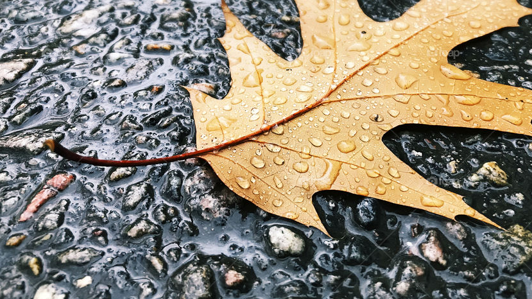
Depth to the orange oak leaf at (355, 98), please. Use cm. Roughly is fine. 18 cm
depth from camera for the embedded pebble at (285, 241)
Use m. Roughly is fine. 0.17 m
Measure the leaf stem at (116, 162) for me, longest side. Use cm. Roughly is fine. 4 cm
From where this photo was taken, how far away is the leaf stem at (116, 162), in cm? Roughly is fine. 18 cm
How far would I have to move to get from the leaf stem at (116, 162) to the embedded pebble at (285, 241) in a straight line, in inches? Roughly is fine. 2 in
